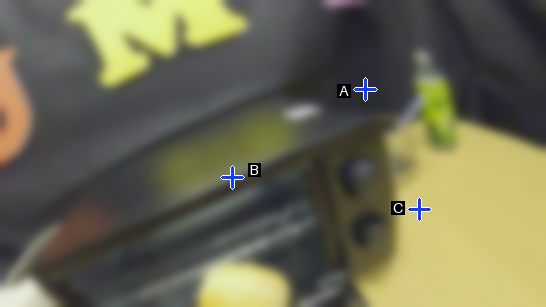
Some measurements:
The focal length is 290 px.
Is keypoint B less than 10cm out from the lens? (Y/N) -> N
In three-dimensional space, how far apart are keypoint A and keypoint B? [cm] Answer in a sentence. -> Keypoint A and keypoint B sit about 61.4cm from each other.
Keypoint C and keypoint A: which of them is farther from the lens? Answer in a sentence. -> Depth comparison of keypoint C and keypoint A: the farther is keypoint A.
